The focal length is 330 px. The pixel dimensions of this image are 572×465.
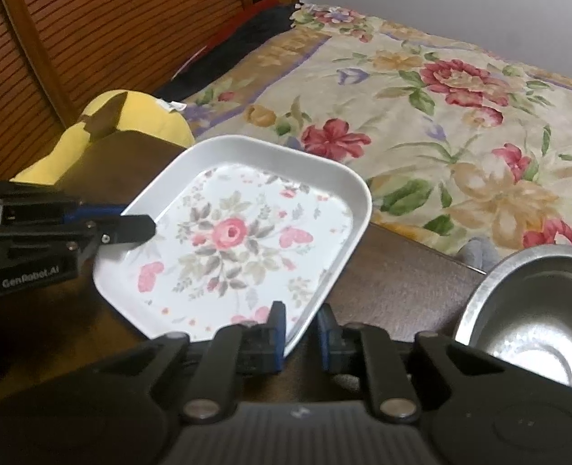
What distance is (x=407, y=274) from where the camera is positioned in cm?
17.7

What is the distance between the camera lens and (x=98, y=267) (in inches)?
7.36

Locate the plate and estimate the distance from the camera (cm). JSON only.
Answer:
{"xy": [233, 233], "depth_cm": 18.8}

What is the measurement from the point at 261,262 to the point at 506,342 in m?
0.136

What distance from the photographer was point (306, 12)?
3.241ft

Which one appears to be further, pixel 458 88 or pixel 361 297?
pixel 458 88

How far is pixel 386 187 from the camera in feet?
1.810

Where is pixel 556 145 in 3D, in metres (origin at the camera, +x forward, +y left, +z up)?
(0.561, -0.614, 0.201)

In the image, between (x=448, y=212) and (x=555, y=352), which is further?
(x=448, y=212)

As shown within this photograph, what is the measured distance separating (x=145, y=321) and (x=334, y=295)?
10.2cm

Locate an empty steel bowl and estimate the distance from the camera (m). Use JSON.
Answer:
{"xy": [563, 319], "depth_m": 0.127}

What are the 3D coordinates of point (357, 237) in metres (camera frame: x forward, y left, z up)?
(0.177, -0.038, -0.003)

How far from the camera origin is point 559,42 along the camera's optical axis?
1.007 metres

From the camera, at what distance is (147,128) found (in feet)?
1.545

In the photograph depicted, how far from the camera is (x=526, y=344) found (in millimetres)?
135

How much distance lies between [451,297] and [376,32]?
3.402ft

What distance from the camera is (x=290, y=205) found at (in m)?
0.192

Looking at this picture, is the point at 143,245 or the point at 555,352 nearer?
the point at 555,352

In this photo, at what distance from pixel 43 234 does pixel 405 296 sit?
19.6 cm
